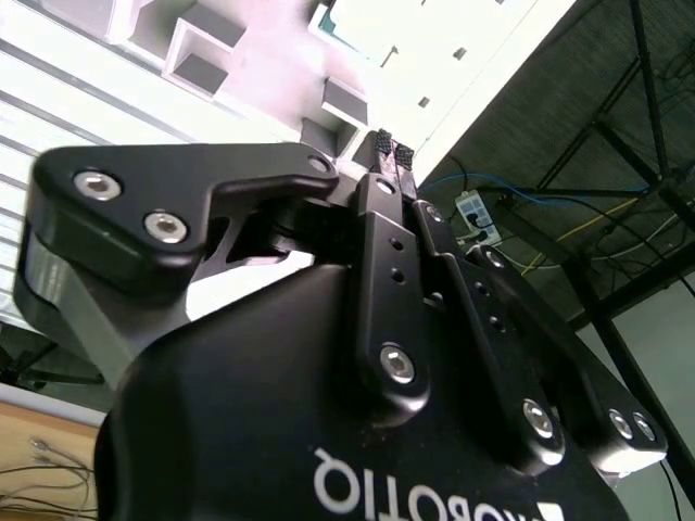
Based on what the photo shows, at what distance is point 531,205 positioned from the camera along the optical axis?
1.316m

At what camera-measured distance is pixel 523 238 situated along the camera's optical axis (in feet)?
4.446

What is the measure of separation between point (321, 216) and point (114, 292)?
58 millimetres

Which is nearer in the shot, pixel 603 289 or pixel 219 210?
pixel 219 210

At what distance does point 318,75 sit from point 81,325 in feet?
0.852

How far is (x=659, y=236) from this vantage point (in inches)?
55.32

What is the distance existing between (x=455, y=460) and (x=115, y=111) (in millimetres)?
302

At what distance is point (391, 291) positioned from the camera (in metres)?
0.086

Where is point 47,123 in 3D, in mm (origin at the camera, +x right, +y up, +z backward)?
(-198, 90, -282)

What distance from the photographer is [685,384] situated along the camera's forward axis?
110.7 cm

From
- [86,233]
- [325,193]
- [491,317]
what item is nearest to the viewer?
[86,233]

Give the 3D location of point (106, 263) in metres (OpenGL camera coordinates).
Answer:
(-0.040, -0.001, -0.072)

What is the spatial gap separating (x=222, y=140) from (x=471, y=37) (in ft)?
0.621

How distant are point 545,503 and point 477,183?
1.259 m

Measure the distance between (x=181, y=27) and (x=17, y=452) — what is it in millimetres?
1139

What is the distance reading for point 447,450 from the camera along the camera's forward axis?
7.2cm

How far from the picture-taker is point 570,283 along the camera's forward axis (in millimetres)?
1525

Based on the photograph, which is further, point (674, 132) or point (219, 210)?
point (674, 132)

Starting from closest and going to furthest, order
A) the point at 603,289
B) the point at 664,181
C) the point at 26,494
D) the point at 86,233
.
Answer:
the point at 86,233 → the point at 664,181 → the point at 26,494 → the point at 603,289

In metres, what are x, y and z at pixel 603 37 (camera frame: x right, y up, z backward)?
(0.608, 0.522, -1.001)

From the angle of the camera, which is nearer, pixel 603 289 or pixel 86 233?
pixel 86 233

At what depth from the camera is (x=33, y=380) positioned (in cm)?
191.4

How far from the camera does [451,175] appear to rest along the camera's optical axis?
4.043 feet
